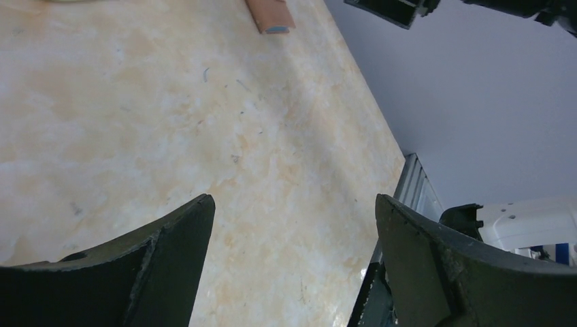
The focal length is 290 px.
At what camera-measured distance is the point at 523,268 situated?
0.062 m

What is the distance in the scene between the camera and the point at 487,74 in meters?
0.617

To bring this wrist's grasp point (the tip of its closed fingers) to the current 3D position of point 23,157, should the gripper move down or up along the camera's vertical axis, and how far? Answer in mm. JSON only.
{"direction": "up", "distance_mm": 23}

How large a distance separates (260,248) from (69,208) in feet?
0.580

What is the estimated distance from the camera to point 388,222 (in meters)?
0.129

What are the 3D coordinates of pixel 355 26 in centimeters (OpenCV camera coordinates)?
(14.5, -31.8, 68.2)

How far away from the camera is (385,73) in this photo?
707 mm

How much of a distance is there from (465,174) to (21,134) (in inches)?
32.87

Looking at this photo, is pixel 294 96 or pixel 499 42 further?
pixel 499 42

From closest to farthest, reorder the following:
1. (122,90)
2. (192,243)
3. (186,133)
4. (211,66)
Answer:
(192,243) → (122,90) → (186,133) → (211,66)

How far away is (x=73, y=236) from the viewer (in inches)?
7.84

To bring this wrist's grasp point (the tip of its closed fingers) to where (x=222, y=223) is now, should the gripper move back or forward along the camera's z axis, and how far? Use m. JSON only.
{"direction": "forward", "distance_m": 0.139}

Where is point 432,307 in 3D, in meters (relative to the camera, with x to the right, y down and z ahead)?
(0.042, 0.043, 0.087)

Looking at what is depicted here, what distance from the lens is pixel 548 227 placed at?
0.398 metres

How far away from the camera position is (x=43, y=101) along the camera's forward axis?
20.7 cm

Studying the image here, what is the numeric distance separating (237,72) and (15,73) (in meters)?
0.209

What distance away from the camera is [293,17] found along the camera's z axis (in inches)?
19.90

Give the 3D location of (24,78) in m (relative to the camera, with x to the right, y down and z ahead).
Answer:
(-0.187, -0.059, 0.203)

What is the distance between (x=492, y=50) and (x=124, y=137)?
682 mm

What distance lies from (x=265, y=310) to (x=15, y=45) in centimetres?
30.1

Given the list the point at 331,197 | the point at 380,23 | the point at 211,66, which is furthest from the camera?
the point at 380,23

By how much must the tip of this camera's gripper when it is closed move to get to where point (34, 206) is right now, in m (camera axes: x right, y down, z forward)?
(-0.168, 0.008, 0.039)

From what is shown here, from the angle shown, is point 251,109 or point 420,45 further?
point 420,45

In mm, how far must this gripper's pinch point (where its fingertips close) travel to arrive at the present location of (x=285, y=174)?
229

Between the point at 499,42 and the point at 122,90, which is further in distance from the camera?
the point at 499,42

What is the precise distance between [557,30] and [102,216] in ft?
2.479

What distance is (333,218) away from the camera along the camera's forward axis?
43.2 centimetres
